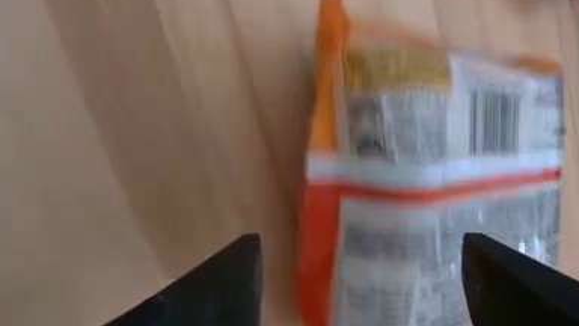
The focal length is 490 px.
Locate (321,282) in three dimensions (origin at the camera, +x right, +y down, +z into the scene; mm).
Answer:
(10, 34, 140)

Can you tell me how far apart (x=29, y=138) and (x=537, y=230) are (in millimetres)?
169

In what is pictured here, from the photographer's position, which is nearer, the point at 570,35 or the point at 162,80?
the point at 162,80

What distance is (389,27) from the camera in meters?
0.195

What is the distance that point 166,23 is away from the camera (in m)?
0.149

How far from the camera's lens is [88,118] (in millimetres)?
138

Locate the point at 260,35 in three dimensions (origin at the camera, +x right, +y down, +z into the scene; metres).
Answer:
(-0.010, -0.043, 0.165)

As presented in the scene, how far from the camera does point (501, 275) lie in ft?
0.275

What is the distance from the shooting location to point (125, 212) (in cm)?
14.4

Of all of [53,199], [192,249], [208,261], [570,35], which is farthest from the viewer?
[570,35]

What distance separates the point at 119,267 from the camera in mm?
143

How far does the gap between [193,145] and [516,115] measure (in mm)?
110

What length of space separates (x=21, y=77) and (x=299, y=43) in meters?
0.086

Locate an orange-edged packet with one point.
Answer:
(439, 195)

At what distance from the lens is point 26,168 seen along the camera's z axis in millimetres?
131

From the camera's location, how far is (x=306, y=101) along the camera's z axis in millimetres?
175

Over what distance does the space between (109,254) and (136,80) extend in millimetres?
50

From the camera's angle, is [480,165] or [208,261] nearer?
[208,261]
